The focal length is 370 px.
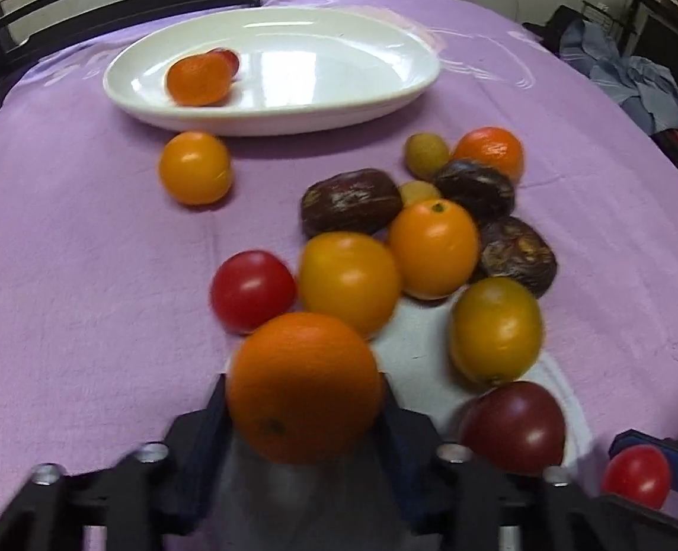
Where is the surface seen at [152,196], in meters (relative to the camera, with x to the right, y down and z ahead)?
(-0.097, -0.043, 0.170)

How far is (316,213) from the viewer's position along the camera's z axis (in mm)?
136

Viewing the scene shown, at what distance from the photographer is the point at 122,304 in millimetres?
134

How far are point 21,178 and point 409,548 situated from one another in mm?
303

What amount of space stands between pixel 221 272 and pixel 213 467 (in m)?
0.068

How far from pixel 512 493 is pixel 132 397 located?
4.96 inches

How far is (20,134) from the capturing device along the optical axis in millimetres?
205

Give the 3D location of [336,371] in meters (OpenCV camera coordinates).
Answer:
(0.000, 0.024, 0.090)

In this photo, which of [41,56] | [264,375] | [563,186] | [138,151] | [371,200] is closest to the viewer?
[264,375]

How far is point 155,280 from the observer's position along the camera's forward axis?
14.2 cm

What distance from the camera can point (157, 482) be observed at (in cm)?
6.4

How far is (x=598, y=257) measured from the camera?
180mm

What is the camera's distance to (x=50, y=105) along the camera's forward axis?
230mm

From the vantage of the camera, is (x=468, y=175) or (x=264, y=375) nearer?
(x=264, y=375)

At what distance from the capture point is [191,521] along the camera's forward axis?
0.057m

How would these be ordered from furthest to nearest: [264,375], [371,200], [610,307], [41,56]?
[41,56], [610,307], [371,200], [264,375]

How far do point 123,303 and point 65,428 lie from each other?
0.194 ft

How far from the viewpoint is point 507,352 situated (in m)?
0.110

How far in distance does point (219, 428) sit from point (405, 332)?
8.1 centimetres

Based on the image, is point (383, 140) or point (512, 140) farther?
point (383, 140)

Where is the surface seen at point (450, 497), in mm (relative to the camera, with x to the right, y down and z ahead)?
(25, 47, 66)

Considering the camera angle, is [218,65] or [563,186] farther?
[563,186]

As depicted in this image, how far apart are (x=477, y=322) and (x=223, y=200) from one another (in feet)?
0.424
